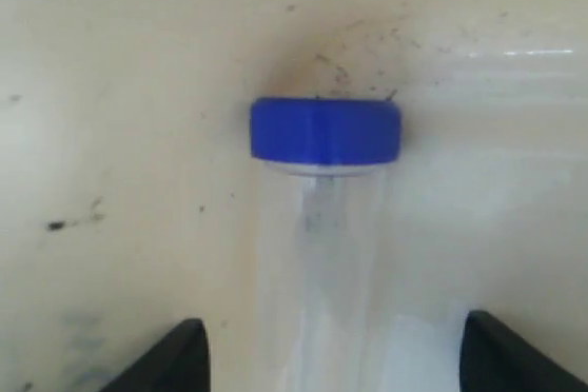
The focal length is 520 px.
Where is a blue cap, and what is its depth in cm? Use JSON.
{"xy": [325, 130], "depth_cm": 9.6}
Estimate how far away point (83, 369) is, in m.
0.099
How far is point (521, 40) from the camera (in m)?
0.107
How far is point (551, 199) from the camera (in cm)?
11.1
